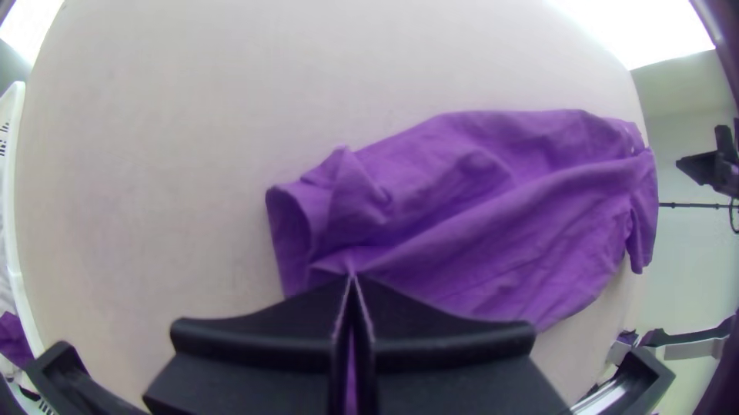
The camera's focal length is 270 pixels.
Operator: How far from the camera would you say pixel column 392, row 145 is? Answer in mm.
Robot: Looks like 151mm.
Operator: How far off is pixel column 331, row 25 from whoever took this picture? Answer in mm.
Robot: Approximately 162mm.
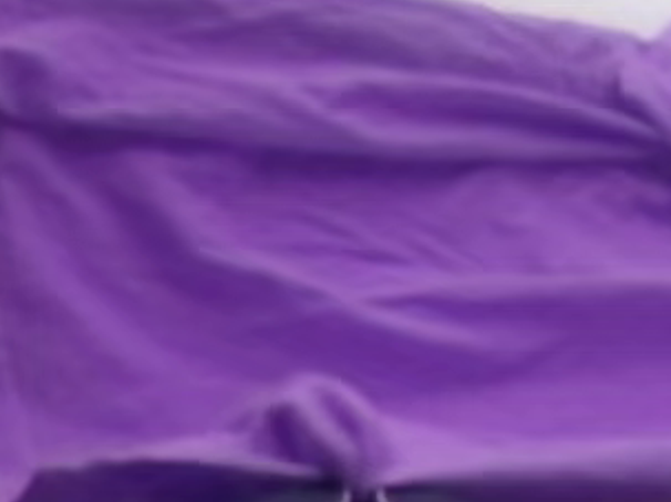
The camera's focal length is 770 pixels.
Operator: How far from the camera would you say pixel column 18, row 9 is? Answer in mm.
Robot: Looks like 314mm.
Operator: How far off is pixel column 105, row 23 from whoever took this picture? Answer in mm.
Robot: Approximately 327mm.
